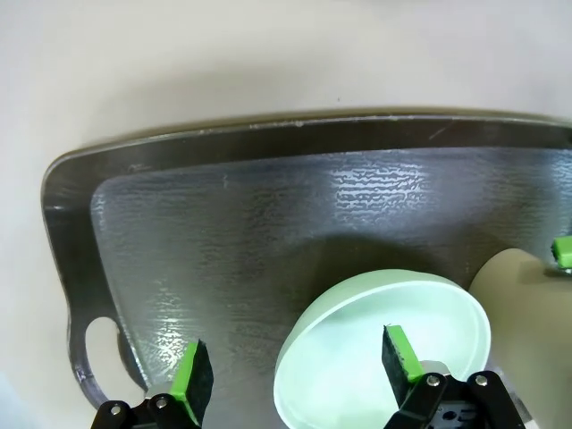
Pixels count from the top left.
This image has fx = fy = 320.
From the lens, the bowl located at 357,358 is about 185 mm away.
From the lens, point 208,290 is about 172 mm away.
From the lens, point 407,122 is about 154 mm away.
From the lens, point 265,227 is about 164 mm away.
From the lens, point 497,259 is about 183 mm away.
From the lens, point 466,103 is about 154 mm away.
